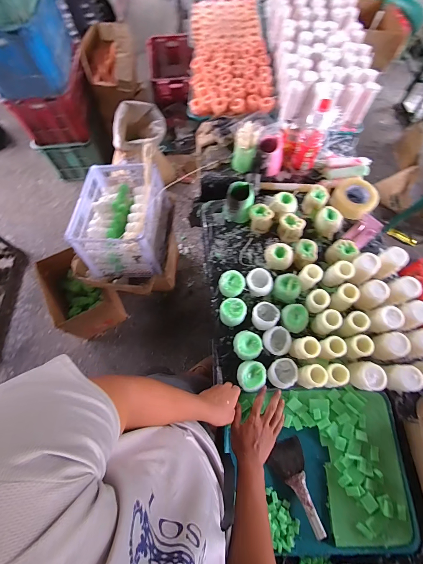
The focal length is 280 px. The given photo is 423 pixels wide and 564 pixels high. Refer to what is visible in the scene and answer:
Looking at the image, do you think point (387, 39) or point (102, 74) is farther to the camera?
point (102, 74)

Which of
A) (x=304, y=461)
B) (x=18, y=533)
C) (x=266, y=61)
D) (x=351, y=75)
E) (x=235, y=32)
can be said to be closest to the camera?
(x=18, y=533)

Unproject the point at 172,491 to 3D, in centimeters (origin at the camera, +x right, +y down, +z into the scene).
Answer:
(-5.1, 27.2, 36.0)

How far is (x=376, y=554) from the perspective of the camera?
2.081ft

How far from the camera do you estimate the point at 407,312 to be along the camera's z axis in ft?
2.41

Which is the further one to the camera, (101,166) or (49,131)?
(49,131)

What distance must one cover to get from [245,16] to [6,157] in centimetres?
167.1

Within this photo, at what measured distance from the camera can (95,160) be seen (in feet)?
5.45

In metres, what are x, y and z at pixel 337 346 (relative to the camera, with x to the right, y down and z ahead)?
(0.323, 0.165, 0.710)

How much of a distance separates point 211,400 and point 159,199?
796mm

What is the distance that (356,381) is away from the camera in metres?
0.70

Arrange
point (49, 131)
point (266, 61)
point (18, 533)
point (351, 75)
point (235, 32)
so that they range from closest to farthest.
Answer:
point (18, 533) → point (351, 75) → point (266, 61) → point (235, 32) → point (49, 131)

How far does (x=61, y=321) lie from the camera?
120.9 cm

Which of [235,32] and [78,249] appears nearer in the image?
[78,249]

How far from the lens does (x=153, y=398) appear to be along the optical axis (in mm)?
443

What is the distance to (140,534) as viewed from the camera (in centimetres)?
24.6

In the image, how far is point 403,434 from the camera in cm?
72.6

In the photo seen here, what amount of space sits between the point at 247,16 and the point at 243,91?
1.888 ft

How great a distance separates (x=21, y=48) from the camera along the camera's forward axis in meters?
1.15

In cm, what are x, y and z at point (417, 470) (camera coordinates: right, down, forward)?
(51.4, 47.0, 69.2)

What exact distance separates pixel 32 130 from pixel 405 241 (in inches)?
86.08

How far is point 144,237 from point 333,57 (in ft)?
3.02

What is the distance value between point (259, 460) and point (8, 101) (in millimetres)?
1788
